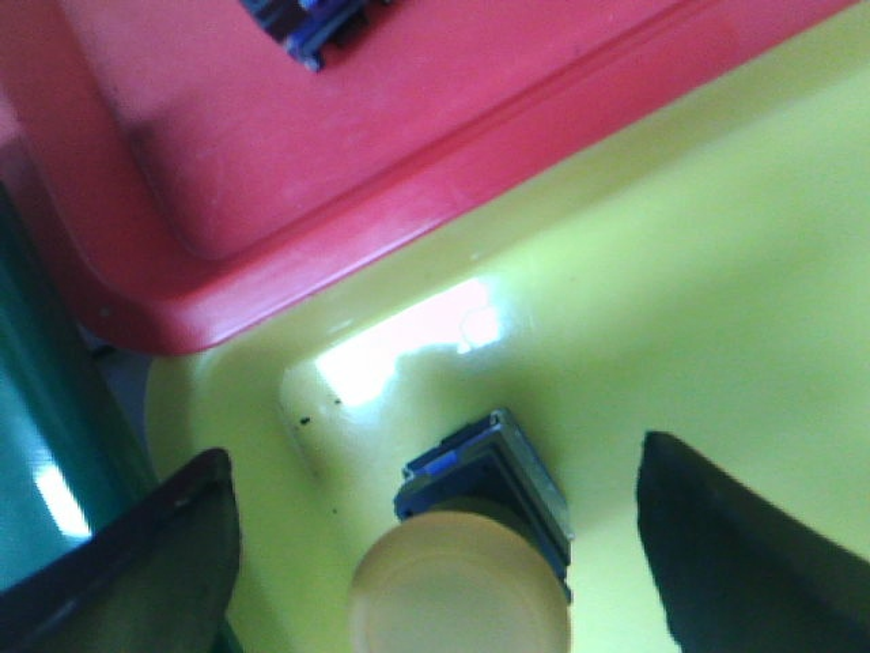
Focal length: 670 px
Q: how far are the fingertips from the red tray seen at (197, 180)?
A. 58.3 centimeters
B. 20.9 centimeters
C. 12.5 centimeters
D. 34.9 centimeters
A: C
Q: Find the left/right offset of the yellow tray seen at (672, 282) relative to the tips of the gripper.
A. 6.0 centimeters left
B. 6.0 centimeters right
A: B
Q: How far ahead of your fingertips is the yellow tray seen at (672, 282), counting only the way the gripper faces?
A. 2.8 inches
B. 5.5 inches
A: A
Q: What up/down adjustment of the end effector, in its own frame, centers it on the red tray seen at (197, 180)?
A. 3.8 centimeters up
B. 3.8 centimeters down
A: A
